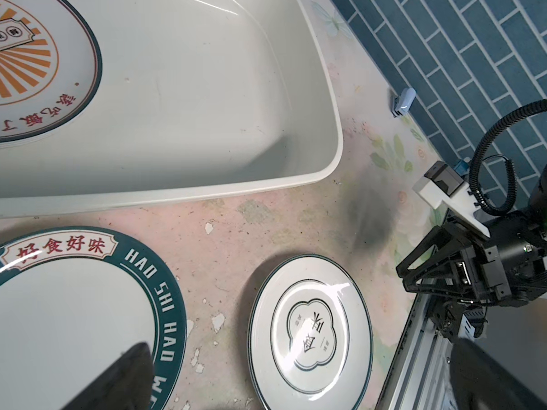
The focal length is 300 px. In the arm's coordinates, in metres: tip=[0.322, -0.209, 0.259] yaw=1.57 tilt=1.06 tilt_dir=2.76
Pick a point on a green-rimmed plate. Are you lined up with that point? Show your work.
Green-rimmed plate: at (33, 319)
Going straight down, the gripper lands at: (147, 352)
Offset right in the picture ≈ -0.089 m
Offset up in the picture ≈ 0.022 m
Picture right, in the arm's axes = (cos(yaw), sin(yaw)) = (cos(1.57), sin(1.57)) = (0.001, 1.000)
Picture up, in the arm's axes = (-sin(yaw), cos(yaw)) = (-1.000, 0.001)
Move = offset right × picture right + offset up × picture up = -0.089 × (0.001, 1.000) + 0.022 × (-1.000, 0.001) = (-0.022, -0.089) m
Target = tip + move = (0.322, -0.209) + (-0.022, -0.089) = (0.300, -0.298) m
Distance to move = √((-0.022)² + (-0.089)²) = 0.092 m
Lined up (within 0.02 m)? 0.092 ≥ 0.02, so no
